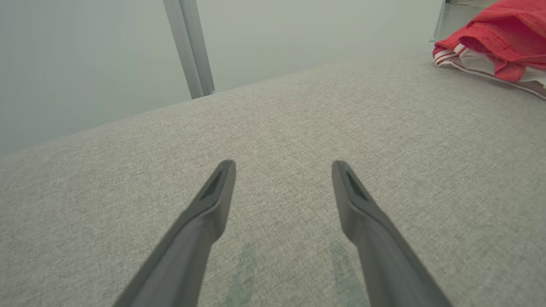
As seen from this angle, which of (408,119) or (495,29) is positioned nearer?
(408,119)

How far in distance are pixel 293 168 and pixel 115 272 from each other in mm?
124

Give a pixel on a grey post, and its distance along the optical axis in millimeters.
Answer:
(189,38), 580 millimeters

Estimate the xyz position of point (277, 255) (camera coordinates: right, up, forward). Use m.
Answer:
(0.003, -0.054, 0.128)

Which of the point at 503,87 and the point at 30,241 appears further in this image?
the point at 503,87

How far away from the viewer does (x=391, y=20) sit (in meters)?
0.88

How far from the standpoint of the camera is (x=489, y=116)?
22.5 centimetres

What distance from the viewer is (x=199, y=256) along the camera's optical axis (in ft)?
0.23

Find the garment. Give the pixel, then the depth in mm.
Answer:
(530,38), 258 mm

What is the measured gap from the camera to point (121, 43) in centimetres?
50.7

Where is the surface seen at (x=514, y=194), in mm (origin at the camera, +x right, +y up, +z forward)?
(159, -27, 151)

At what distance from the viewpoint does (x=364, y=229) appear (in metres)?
0.08

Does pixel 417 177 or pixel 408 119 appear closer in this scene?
pixel 417 177

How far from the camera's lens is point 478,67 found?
0.30 meters

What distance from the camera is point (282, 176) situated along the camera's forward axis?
0.17 meters

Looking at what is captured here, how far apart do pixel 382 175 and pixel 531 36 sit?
27.9 centimetres

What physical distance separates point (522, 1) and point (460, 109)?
7.27 inches

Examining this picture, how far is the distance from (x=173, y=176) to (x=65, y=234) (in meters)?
0.07

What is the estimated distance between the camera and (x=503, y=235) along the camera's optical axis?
5.11 inches
